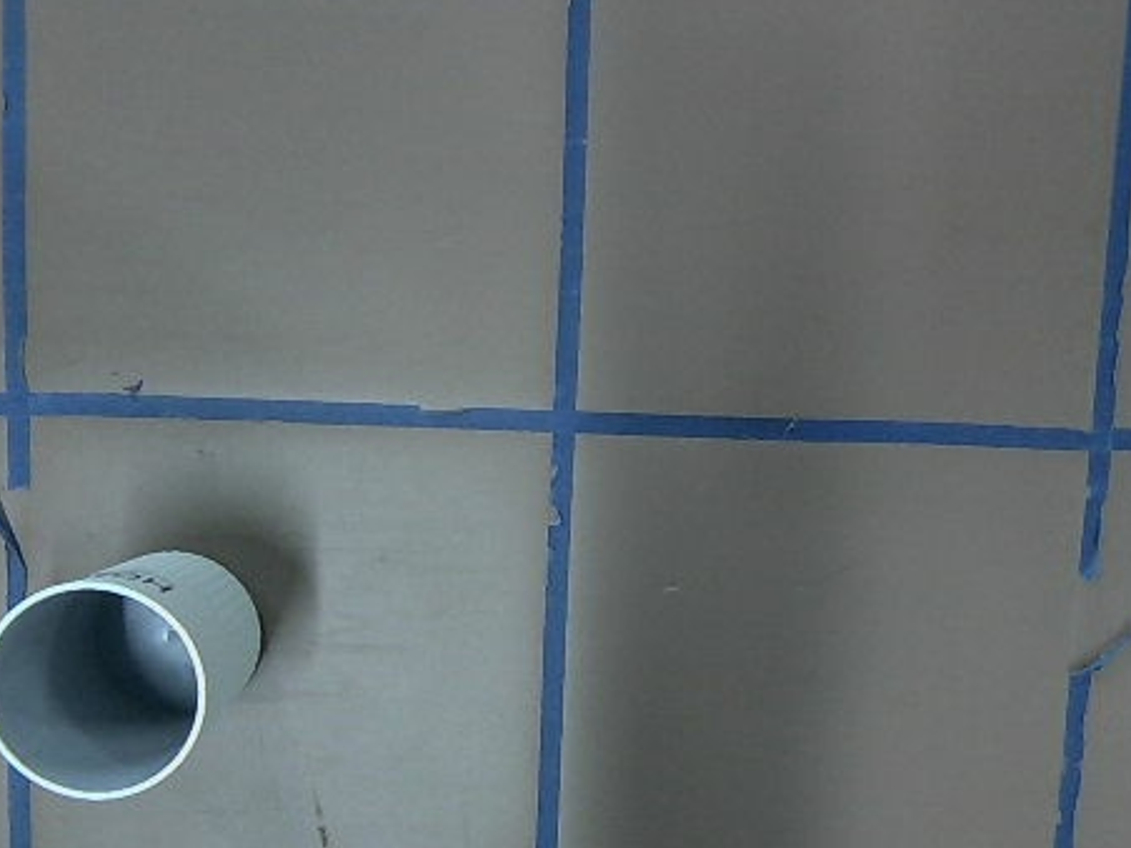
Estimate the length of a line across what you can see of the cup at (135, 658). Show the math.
Real span ≈ 11.6 cm
Edges: (3, 755), (239, 583)
Span in the image = √((239 − 3)² + (755 − 583)²) = 292 px
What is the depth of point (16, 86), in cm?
49.9
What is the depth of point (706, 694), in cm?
53.1
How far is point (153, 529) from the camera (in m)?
0.521
